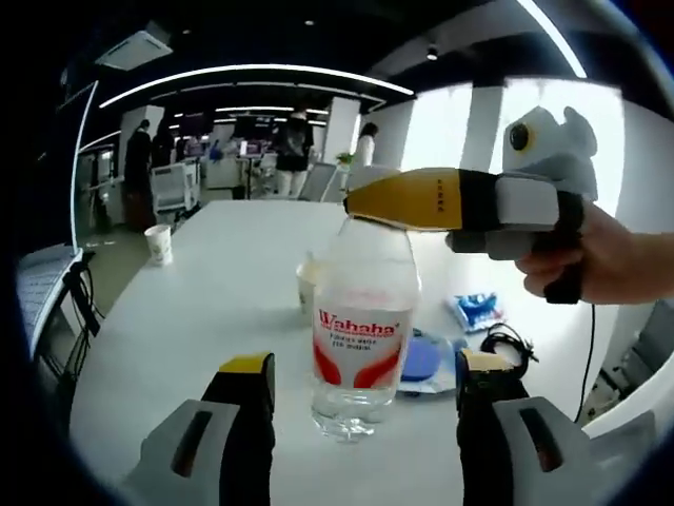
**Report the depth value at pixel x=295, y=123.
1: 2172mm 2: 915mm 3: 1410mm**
1

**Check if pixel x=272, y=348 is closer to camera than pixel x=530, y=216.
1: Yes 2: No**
2

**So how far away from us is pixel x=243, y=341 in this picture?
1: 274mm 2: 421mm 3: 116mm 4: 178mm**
1

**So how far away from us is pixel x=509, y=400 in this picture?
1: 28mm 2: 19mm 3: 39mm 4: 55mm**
4

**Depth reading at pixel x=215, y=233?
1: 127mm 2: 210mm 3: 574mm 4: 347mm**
3

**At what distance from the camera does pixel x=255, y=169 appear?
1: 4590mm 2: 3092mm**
2

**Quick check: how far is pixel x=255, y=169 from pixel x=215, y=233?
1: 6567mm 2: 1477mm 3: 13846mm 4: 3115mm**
4

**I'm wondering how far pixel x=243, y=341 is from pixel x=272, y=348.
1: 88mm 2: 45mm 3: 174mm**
2

